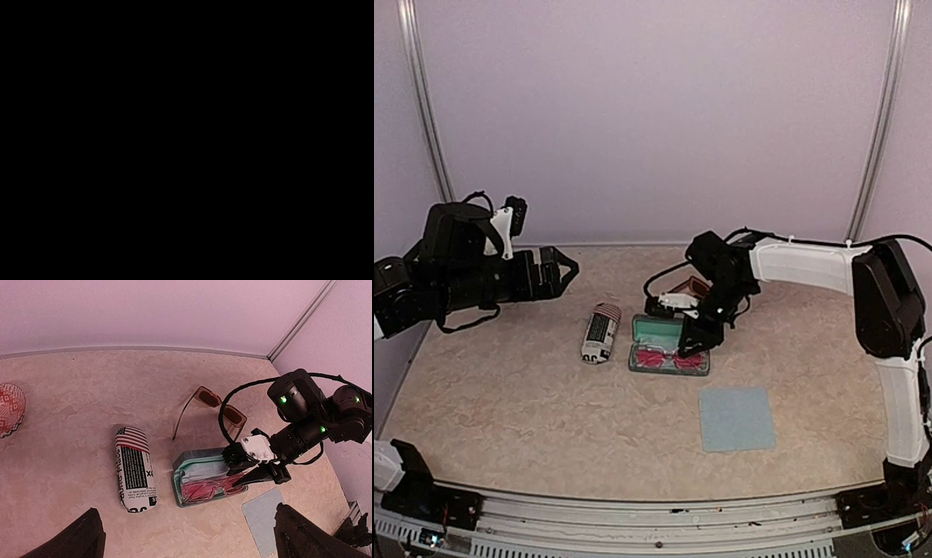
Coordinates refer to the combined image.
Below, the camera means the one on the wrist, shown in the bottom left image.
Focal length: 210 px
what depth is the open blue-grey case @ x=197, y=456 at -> 13.3 in
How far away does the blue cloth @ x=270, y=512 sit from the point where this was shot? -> 16.6 in
